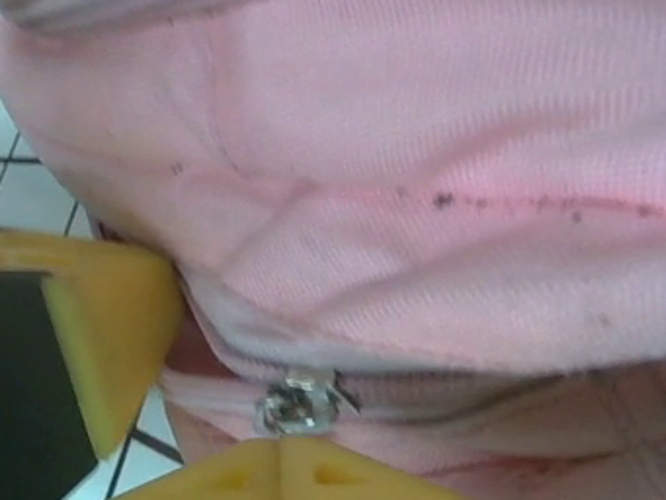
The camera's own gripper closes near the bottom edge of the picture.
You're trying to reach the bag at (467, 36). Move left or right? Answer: Right.
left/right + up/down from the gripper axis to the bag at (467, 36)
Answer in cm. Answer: Right 2.1 cm, up 4.9 cm.
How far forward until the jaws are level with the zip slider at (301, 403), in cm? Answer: Approximately 3.0 cm.
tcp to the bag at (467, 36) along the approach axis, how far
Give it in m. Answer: Approximately 0.021 m.
